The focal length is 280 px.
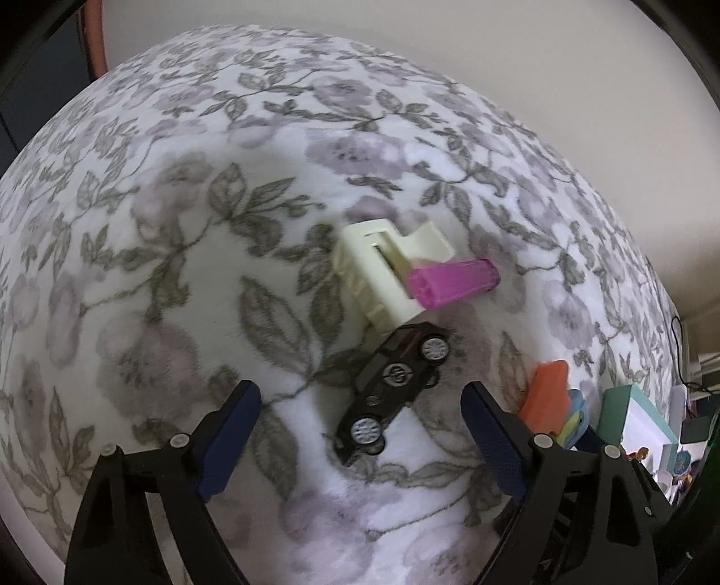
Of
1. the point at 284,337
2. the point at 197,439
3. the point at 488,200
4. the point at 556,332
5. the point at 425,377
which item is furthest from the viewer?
the point at 488,200

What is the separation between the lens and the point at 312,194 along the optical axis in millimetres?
160

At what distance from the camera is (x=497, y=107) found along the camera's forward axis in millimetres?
278

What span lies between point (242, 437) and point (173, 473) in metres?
0.04

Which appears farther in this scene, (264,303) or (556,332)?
(556,332)

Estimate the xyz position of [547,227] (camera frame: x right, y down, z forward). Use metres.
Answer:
(0.171, -0.074, 0.199)

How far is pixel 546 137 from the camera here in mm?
283

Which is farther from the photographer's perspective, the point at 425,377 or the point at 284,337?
the point at 284,337

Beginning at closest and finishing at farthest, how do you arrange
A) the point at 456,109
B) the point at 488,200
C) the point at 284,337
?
the point at 284,337
the point at 488,200
the point at 456,109

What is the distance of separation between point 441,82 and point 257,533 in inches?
18.90

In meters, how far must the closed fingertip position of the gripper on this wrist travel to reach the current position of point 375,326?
0.03

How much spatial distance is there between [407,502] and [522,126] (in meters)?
0.45

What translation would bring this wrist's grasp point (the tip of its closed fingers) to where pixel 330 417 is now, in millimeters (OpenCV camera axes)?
(-13, 16, -7)

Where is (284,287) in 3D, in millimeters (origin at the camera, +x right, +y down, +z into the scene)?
(-38, -11, 138)

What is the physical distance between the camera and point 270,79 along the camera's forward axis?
0.20 meters

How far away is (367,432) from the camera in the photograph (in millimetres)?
95

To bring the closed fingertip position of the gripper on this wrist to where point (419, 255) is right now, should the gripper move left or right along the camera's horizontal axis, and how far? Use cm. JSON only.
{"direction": "right", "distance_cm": 3.0}

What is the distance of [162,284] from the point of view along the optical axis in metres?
0.12

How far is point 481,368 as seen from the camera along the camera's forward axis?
0.15 meters

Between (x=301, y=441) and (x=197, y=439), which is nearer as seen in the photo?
(x=197, y=439)

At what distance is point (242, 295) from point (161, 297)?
0.05 m

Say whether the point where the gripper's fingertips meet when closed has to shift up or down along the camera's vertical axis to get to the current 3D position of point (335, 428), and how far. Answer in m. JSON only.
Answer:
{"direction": "down", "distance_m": 0.021}

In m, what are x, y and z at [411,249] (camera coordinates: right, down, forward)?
(0.026, -0.030, 0.135)

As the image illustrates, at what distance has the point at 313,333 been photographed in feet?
0.44

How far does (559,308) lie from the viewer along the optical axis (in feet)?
0.58

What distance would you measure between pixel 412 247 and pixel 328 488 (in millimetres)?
126

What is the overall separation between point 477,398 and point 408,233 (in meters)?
0.11
